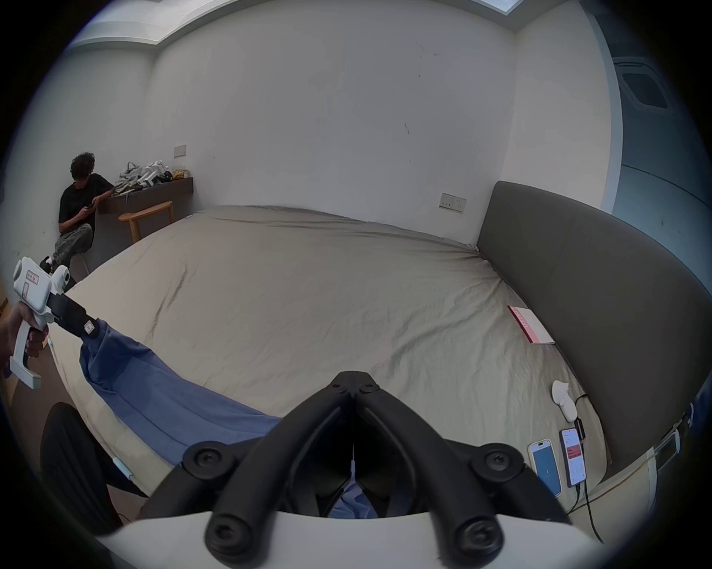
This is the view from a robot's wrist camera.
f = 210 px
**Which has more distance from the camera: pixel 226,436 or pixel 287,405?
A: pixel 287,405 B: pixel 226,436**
A

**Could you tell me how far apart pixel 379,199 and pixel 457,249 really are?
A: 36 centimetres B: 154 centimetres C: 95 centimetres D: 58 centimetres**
D

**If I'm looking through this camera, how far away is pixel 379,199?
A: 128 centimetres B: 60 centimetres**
A

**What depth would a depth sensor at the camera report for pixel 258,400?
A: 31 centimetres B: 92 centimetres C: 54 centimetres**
A

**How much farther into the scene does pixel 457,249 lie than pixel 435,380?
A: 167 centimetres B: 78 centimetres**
B

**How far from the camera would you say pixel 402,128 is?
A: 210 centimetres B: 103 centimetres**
B

